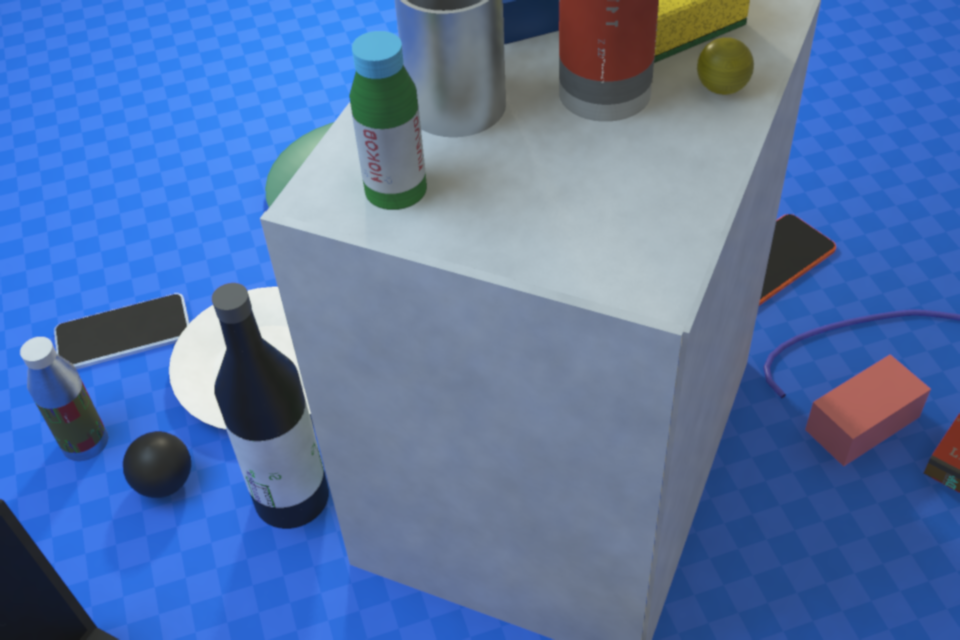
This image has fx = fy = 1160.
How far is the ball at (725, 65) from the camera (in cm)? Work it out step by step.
True span ≈ 3.9 cm
Edges: (725, 37), (725, 94)
Span in the image = 94 - 37 = 57 px
Distance = focal length × true span / span in the image = 1160 × 3.9 / 57 = 79.4 cm
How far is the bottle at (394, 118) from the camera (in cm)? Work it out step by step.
True span ≈ 4.1 cm
Edges: (353, 124), (419, 116)
Span in the image = √((419 - 353)² + (124 - 116)²) = 66 px
Distance = focal length × true span / span in the image = 1160 × 4.1 / 66 = 72.1 cm
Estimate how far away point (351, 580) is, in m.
1.108
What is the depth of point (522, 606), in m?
1.036
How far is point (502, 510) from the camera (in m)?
0.925
